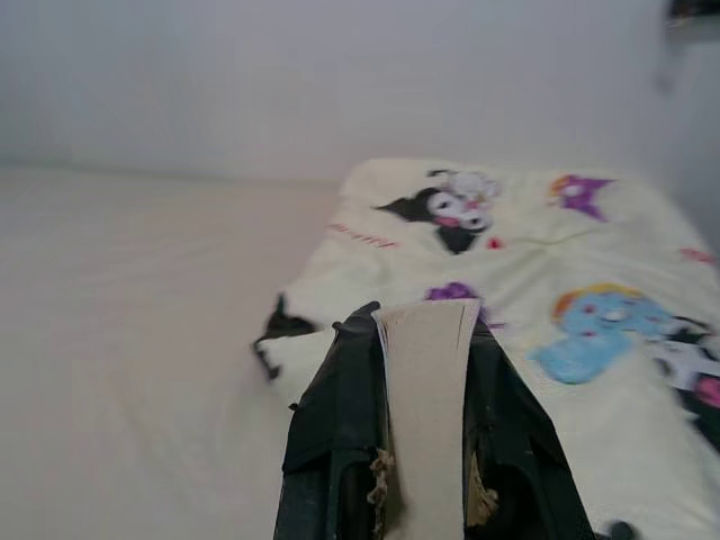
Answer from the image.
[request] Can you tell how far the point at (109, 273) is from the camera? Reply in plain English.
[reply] It's roughly 82.2 cm from the lens.
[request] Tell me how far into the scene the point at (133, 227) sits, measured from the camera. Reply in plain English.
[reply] 94.4 cm.
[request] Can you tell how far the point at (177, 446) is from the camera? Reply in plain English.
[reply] Maybe 50.2 cm.
